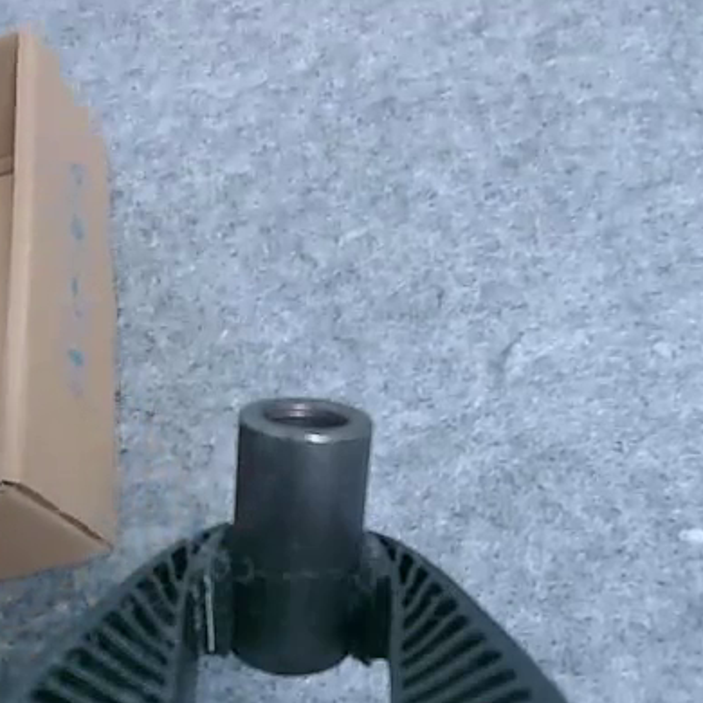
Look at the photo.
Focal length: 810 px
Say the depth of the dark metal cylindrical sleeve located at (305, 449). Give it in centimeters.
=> 10.7 cm.
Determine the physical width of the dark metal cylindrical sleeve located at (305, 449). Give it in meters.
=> I'd estimate 0.019 m.
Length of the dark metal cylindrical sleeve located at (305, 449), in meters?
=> I'd put the dark metal cylindrical sleeve located at (305, 449) at 0.040 m.
